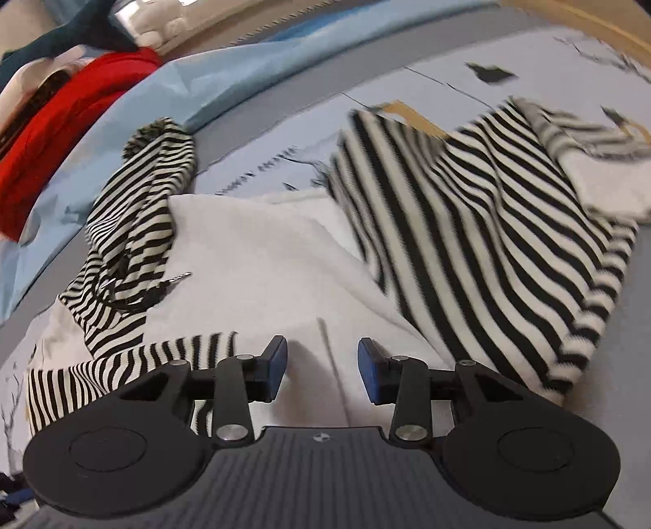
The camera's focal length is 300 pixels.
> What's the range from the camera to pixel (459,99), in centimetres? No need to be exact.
26cm.
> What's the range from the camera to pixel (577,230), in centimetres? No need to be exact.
14cm.
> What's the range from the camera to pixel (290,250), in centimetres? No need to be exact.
21cm.
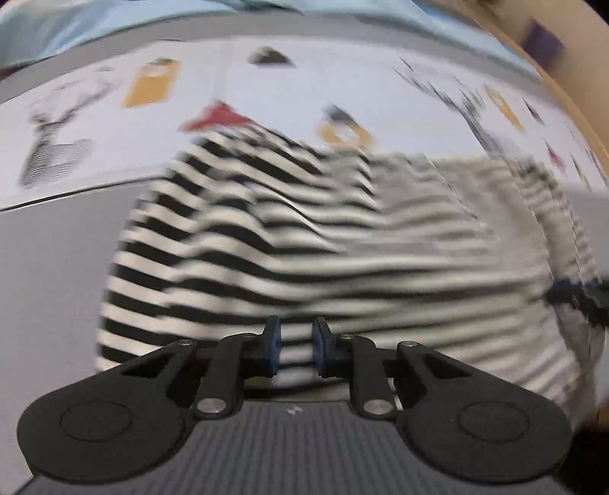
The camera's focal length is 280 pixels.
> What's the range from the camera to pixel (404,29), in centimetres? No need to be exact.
48cm.
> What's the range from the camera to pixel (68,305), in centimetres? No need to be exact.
17cm.
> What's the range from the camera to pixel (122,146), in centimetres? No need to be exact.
24cm.
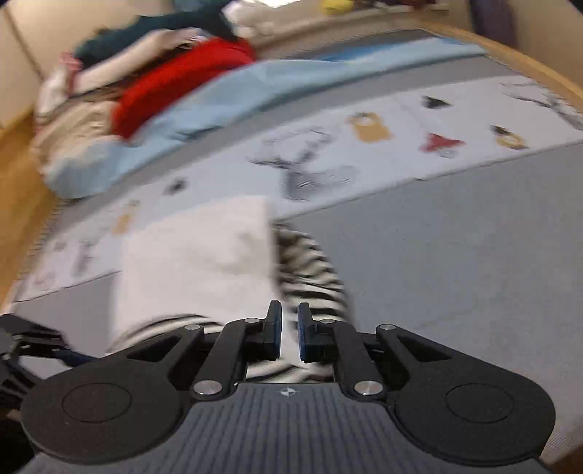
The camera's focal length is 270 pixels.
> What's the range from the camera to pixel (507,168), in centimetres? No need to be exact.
29cm.
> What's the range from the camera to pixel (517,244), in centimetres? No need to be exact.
23cm.
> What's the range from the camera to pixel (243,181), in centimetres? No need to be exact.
50cm.
